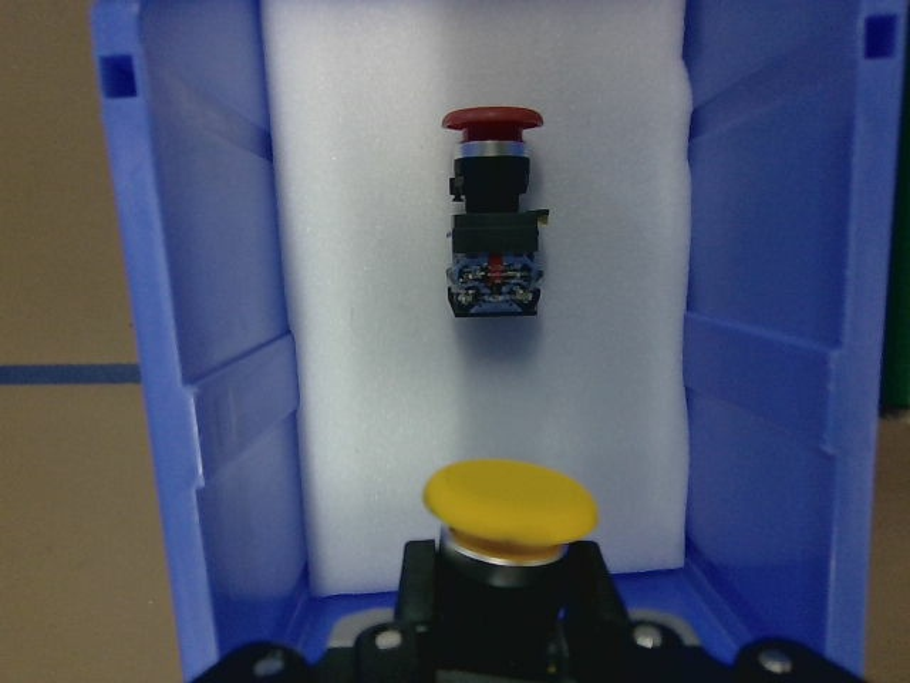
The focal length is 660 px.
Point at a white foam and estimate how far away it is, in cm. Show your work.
Position in the image: (413, 390)
Edge pixels: (289, 297), (686, 268)
Apparent size = sqrt((686 - 289)^2 + (297 - 268)^2) = 398 px
Actual size ≈ 16.9 cm
Distance = focal length * actual size / apparent size = 660 * 16.9 / 398 = 28.0 cm
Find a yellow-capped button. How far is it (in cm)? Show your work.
Position in the image: (506, 508)
Edge pixels: (423, 496), (596, 523)
Apparent size = sqrt((596 - 423)^2 + (523 - 496)^2) = 175 px
Actual size ≈ 3.9 cm
Distance = focal length * actual size / apparent size = 660 * 3.9 / 175 = 14.7 cm
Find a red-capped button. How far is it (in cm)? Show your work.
Position in the image: (478, 121)
Edge pixels: (442, 124), (542, 124)
Apparent size = 542 - 442 = 100 px
Actual size ≈ 3.8 cm
Distance = focal length * actual size / apparent size = 660 * 3.8 / 100 = 25.1 cm
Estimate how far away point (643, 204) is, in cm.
27.7
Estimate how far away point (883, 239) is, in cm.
17.3
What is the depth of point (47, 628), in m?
0.33
